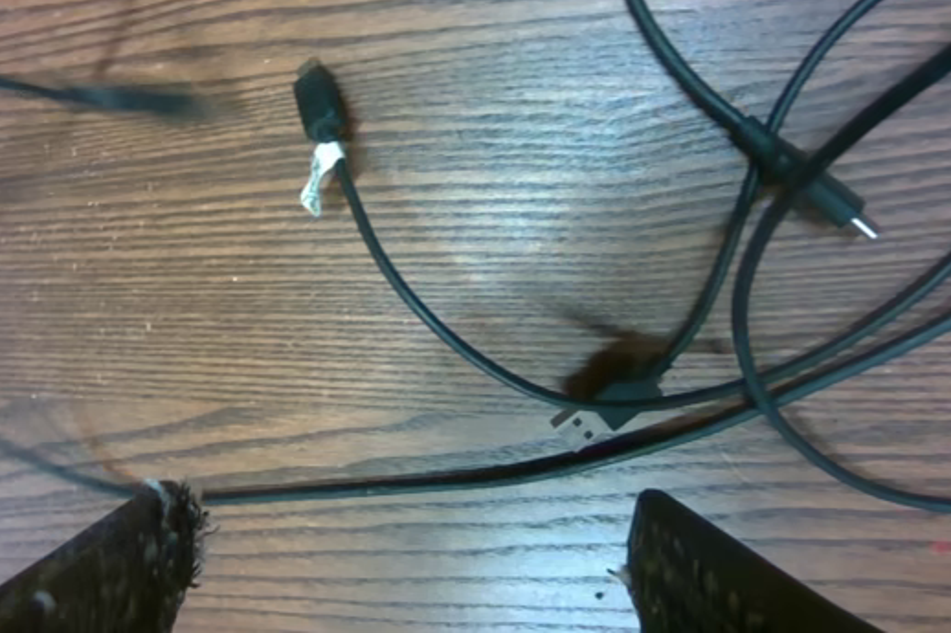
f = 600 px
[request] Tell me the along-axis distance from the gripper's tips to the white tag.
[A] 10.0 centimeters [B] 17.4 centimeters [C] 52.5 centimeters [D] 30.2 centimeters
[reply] [A]
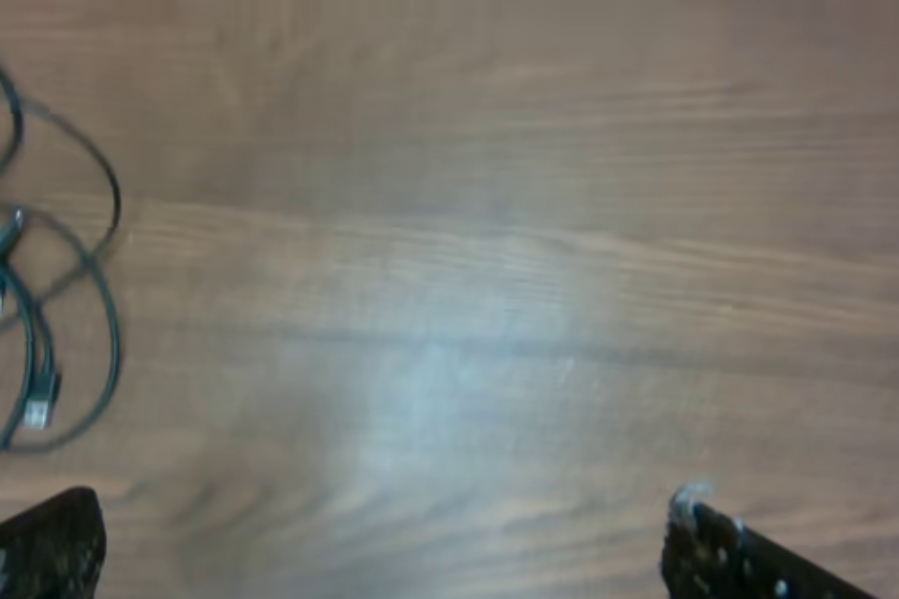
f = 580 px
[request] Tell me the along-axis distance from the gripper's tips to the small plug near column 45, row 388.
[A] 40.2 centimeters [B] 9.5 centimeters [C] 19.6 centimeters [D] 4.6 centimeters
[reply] [C]
